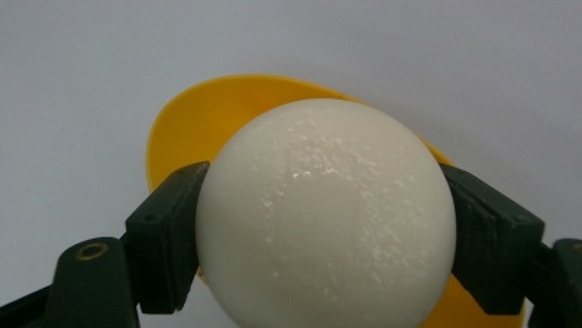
<question>How far off is the yellow bowl @ column 203, row 116 from the white ball @ column 326, row 216 in inches? A rough figure will do. Leave out the unit.</question>
<answer>3</answer>
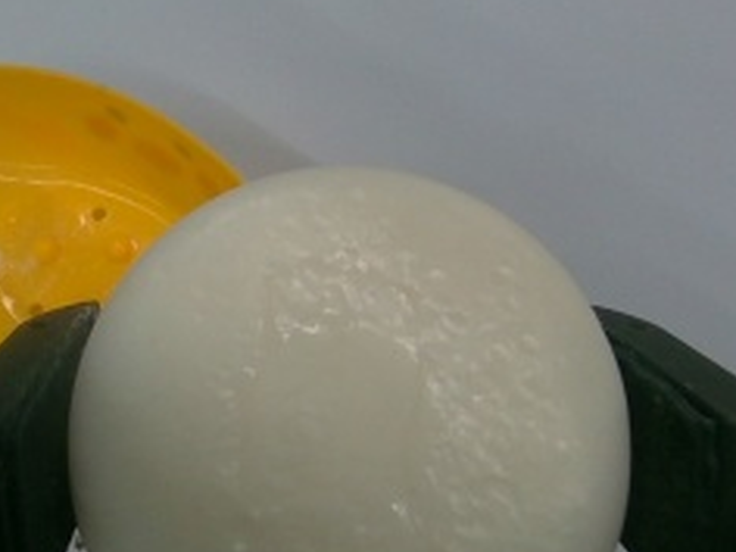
<question>How far off is the spot at column 4, row 254 from the ball @ column 350, row 419 in inches? A rough figure will do. Leave out the unit.</question>
<answer>5</answer>
